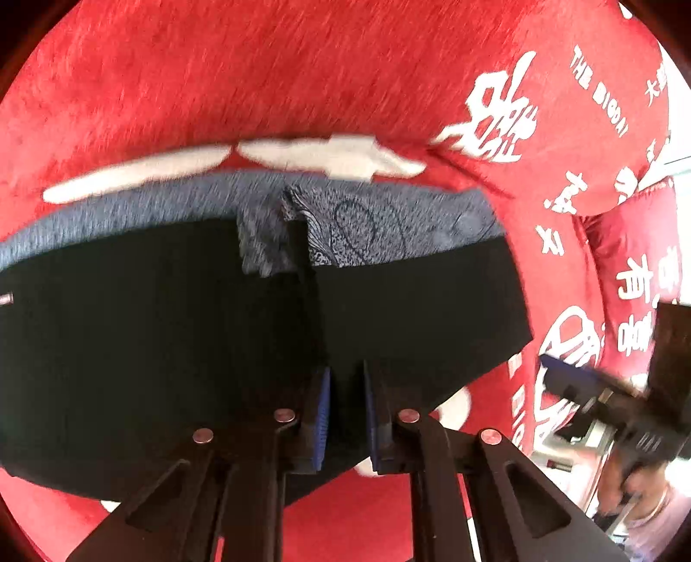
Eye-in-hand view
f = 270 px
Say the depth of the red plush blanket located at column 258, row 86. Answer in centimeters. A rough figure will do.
12

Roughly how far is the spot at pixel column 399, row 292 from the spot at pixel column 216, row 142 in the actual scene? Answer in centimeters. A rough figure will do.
17

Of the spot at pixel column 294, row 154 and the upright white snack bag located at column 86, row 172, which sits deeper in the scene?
No upright white snack bag in view.

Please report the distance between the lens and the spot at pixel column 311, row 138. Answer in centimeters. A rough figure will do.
18

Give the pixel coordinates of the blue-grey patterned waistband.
column 380, row 224

